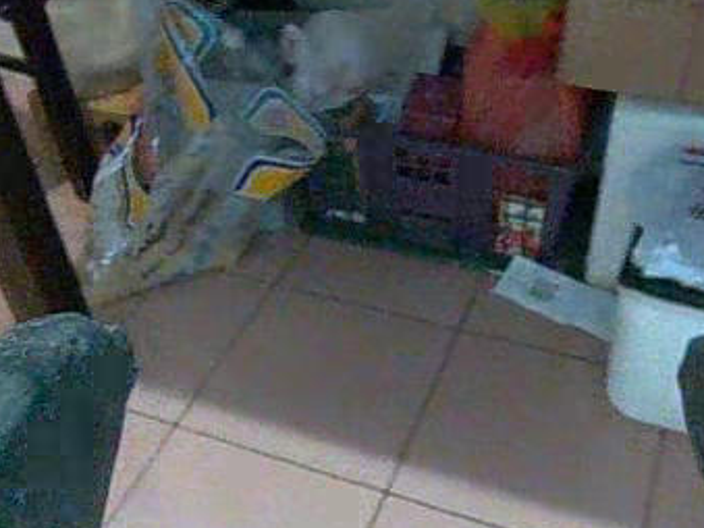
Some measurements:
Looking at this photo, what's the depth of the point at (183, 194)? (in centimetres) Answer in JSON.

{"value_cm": 110.9}

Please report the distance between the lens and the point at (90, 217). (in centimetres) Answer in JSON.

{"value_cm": 124.3}

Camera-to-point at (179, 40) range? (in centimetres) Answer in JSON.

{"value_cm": 106.6}

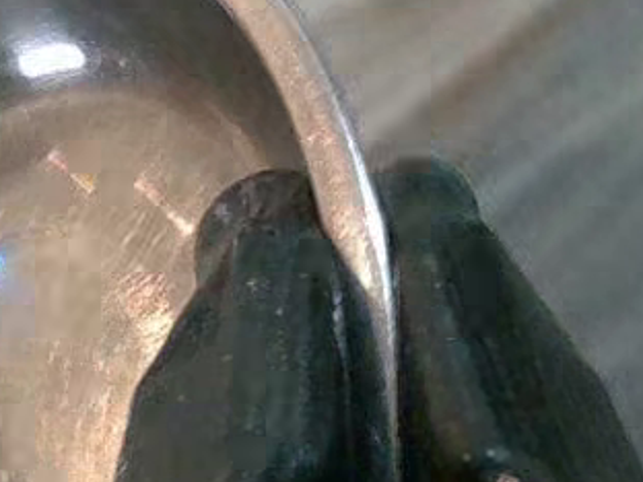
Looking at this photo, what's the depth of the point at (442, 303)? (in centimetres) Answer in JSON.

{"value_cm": 6.8}

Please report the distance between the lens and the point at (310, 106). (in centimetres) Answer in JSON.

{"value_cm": 8.3}

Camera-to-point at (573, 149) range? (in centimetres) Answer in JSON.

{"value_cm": 18.0}

